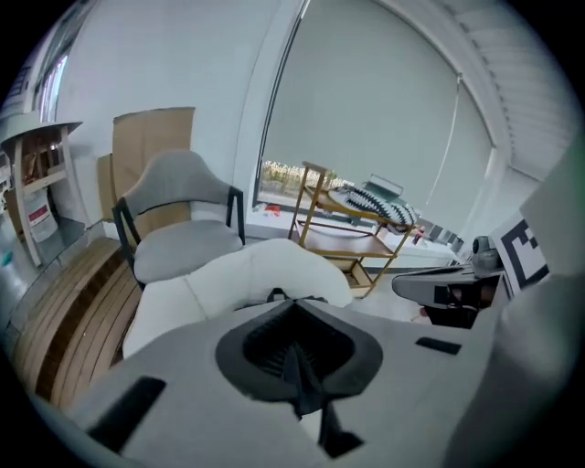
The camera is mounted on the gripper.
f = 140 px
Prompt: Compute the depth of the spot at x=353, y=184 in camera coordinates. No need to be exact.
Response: 100 centimeters

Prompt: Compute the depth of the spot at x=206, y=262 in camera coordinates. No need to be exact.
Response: 43 centimeters

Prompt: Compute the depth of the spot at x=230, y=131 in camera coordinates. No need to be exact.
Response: 57 centimeters

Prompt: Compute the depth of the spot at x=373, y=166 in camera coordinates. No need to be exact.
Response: 94 centimeters

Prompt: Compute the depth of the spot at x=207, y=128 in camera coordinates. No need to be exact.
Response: 55 centimeters

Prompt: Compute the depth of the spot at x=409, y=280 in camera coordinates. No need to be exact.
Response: 12 centimeters

